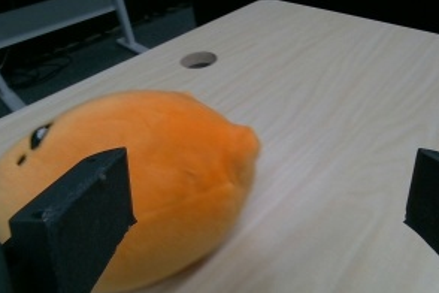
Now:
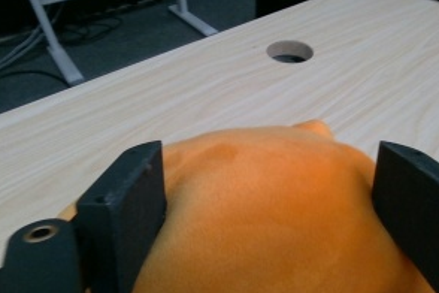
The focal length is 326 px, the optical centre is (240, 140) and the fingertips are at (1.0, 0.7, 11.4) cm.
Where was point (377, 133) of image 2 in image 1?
[257, 108]
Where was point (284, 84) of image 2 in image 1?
[191, 84]
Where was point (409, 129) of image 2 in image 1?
[282, 101]
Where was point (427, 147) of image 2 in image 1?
[292, 112]
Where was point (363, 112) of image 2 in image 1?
[249, 96]
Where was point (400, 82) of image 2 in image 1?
[280, 71]
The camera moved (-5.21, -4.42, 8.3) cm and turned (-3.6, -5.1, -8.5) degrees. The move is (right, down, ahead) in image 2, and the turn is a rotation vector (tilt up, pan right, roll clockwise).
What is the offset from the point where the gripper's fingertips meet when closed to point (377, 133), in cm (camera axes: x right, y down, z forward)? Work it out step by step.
Match in image 1: (257, 108)
Lens distortion: small
Without the rotation = (257, 108) rotated by (3.6, 5.1, 8.5) degrees = (293, 92)
Shift in x = 293 − 377 = -84 px
Pixels from centre = 293 − 240 = 53 px
Depth = (focal length × move right − pixels from centre × move ahead) ÷ shift = (326 × (-5.21) − 53 × 8.3) ÷ (-84) = (-1698.46 − 439.9) ÷ (-84) = -2138.36 ÷ (-84) = 25.5 cm
Right of the camera = (x − centre x) × depth ÷ focal length = (377 − 240) × 25.5 ÷ 326 = 10.7 cm
Down from the camera = (y − centre y) × depth ÷ focal length = (133 − 140) × 25.5 ÷ 326 = -0.5 cm
Offset = (right, down, depth) − fingertips = (10.7, -0.5, 25.5) − (1.0, 0.7, 11.4) = (9.7, -1.2, 14.1) cm
If I closed now, would that point be between the fingertips? no
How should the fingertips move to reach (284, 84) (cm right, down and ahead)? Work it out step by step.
Match in image 1: (191, 84)
Lens distortion: small
Without the rotation = (191, 84) rotated by (3.6, 5.1, 8.5) degrees = (230, 59)
Shift in x = 230 − 284 = -54 px
Pixels from centre = 230 − 240 = -10 px
Depth = (focal length × move right − pixels from centre × move ahead) ÷ shift = (326 × (-5.21) − (-10) × 8.3) ÷ (-54) = (-1698.46 − (-83)) ÷ (-54) = -1615.46 ÷ (-54) = 29.9 cm
Right of the camera = (x − centre x) × depth ÷ focal length = (284 − 240) × 29.9 ÷ 326 = 4.0 cm
Down from the camera = (y − centre y) × depth ÷ focal length = (84 − 140) × 29.9 ÷ 326 = -5.1 cm
Offset = (right, down, depth) − fingertips = (4.0, -5.1, 29.9) − (1.0, 0.7, 11.4) = (3.0, -5.8, 18.5) cm
If I closed now, would that point be between the fingertips? no
